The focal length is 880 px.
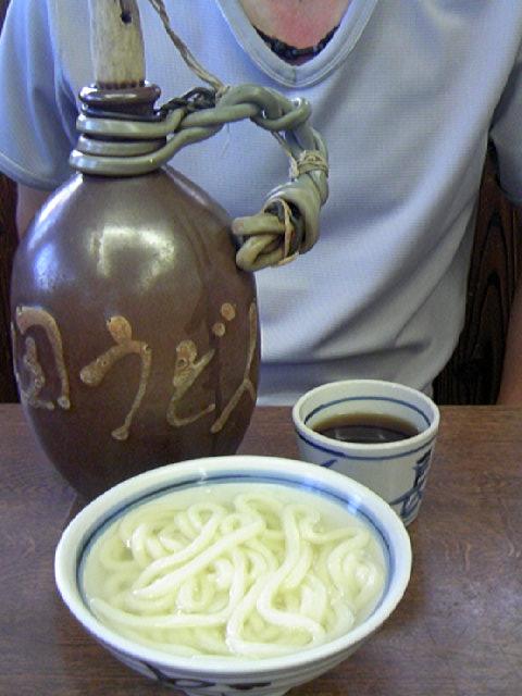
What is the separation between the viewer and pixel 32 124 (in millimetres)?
1251

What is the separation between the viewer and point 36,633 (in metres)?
0.64

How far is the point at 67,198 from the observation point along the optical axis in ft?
2.29

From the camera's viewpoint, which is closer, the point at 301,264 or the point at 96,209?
the point at 96,209

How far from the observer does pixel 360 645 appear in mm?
510

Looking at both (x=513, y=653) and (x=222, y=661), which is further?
(x=513, y=653)

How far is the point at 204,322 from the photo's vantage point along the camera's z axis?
2.25 feet

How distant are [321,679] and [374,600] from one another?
0.08 meters

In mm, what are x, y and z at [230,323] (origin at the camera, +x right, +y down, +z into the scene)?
(-25, -20, 705)

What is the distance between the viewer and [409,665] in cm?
60

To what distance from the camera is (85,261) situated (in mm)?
667

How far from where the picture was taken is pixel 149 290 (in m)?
0.67

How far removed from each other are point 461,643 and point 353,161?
695 mm

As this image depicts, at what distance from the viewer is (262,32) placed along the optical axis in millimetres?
1117

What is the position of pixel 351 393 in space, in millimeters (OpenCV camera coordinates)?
(84, 42, 812)

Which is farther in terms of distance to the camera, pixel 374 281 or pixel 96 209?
pixel 374 281

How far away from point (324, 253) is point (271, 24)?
0.30 meters

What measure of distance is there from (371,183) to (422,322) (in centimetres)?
21

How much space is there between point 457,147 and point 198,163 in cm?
34

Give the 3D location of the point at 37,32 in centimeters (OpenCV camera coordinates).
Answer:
(-30, -43, 119)

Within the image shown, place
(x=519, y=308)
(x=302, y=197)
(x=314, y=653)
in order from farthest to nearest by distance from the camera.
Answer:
(x=519, y=308)
(x=302, y=197)
(x=314, y=653)

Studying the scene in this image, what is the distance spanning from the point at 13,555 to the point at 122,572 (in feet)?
0.55

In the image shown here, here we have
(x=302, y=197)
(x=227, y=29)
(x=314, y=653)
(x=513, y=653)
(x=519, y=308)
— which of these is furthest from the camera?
(x=519, y=308)
